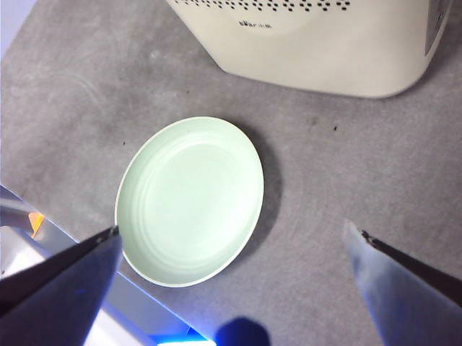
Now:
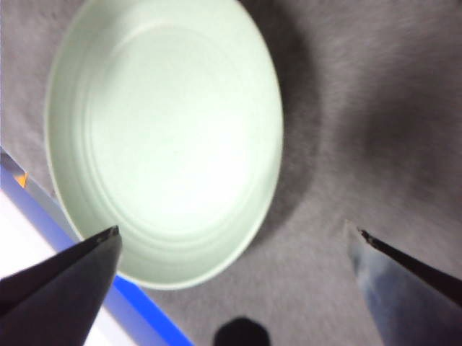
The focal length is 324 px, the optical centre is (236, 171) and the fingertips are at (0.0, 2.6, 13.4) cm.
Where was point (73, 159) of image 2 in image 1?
[131, 221]
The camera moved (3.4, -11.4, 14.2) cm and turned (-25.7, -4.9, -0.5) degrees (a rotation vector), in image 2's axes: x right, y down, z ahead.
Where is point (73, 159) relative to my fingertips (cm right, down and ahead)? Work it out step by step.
In image 1: (131, 221)
Lens distortion: small
Without the rotation = (131, 221) rotated by (25.7, 4.9, 0.5) degrees = (159, 72)
Disparity in y = 72 - 159 = -87 px
Pixels from centre = 72 - 171 = -99 px
Depth = (focal length * move down - pixels from centre * move ahead) / disparity = (324 * (-11.4) - (-99) * 14.2) / (-87) = (-3693.6 - (-1405.8)) / (-87) = -2287.8 / (-87) = 26.3 cm
Right of the camera: about -13.0 cm
Down from the camera: about -1.0 cm
Offset = (right, down, depth) - fingertips = (-13.0, -1.0, 26.3) - (0.0, 2.6, 13.4) = (-13.0, -3.6, 12.9) cm
Between the fingers? no
